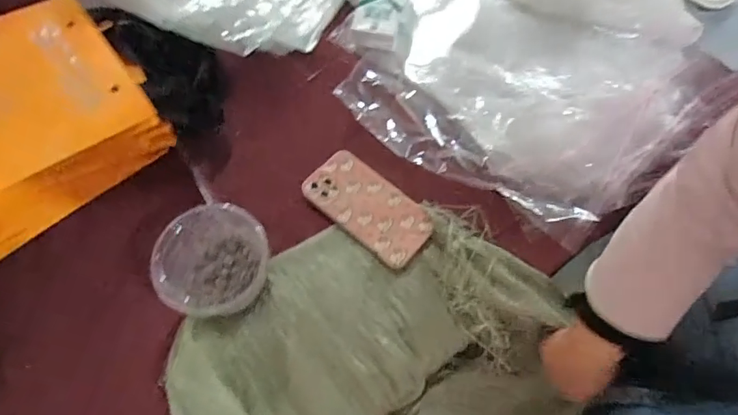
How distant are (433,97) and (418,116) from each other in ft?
0.122

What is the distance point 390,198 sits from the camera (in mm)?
595

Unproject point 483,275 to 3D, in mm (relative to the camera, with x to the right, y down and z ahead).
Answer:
(132, 78, 557)

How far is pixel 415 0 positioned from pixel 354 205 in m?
0.341

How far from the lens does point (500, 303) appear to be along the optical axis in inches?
21.54

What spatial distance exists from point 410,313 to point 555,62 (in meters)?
0.396

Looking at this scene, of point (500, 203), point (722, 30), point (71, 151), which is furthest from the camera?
point (722, 30)

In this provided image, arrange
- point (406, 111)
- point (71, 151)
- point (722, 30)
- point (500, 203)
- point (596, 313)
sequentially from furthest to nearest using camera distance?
point (722, 30)
point (406, 111)
point (500, 203)
point (71, 151)
point (596, 313)

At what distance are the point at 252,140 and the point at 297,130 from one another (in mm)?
64

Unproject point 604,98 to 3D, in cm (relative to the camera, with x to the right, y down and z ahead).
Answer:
(30.9, -14.3, 63.8)

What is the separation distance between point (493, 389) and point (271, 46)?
22.70 inches

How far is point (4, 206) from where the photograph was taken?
1.723 ft

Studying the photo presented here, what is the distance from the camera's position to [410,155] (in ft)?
2.032

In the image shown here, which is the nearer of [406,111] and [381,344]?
[381,344]

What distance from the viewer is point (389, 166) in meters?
0.614

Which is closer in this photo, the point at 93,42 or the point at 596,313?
the point at 596,313

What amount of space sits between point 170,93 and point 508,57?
44.9 cm

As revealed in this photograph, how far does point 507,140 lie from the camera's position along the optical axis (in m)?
0.617

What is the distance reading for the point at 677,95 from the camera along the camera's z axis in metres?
0.673

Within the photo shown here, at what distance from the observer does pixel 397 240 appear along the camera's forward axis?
0.572 meters

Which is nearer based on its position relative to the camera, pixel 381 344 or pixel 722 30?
pixel 381 344

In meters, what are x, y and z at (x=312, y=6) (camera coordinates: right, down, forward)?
(-0.081, -0.287, 0.693)

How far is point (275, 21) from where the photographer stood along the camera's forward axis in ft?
2.182
